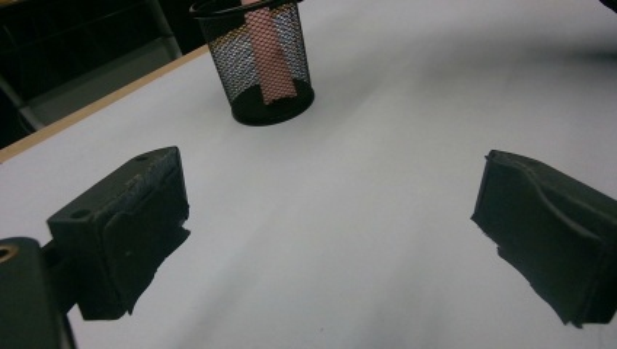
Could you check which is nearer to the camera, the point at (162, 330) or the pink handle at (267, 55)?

The point at (162, 330)

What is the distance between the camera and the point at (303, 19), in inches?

21.4 inches

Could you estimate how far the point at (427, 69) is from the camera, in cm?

32.1 centimetres

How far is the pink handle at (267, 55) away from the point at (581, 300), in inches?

9.6 inches

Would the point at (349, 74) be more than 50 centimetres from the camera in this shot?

No

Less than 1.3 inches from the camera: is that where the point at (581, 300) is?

No

